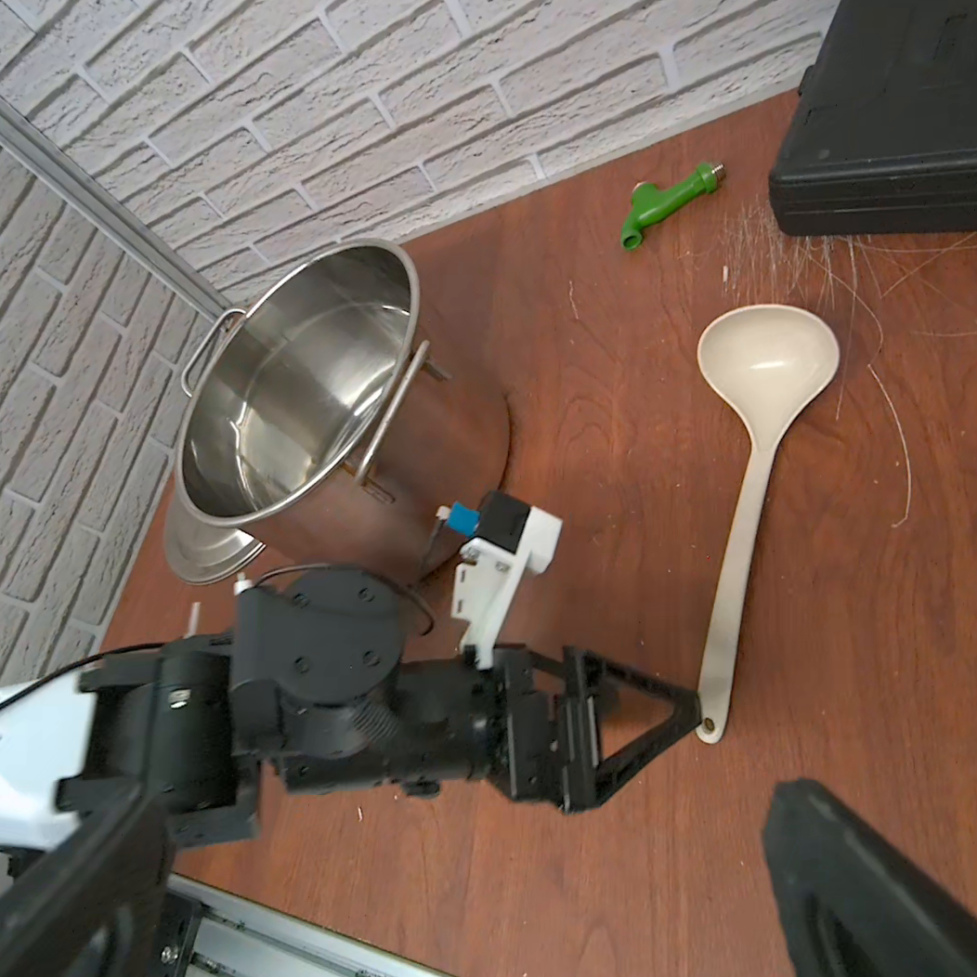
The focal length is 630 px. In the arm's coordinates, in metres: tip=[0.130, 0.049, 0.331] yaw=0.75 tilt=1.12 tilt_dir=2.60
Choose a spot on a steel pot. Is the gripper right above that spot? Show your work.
Steel pot: at (350, 492)
Going straight down, the gripper lands at: (783, 887)
Offset right in the picture ≈ -0.216 m
Offset up in the picture ≈ 0.222 m
Picture right, in the arm's axes = (cos(yaw), sin(yaw)) = (cos(0.75), sin(0.75)) = (0.732, 0.682)
Picture up, in the arm's axes = (-sin(yaw), cos(yaw)) = (-0.682, 0.732)
Move = offset right · picture right + offset up · picture up = -0.216 · (0.732, 0.682) + 0.222 · (-0.682, 0.732) = (-0.310, 0.015) m
Goal = tip + move = (0.130, 0.049) + (-0.310, 0.015) = (-0.180, 0.064) m
Length of the move = √((-0.310)² + 0.015²) = 0.310 m
Lined up (within 0.02 m)? 0.310 ≥ 0.02, so no
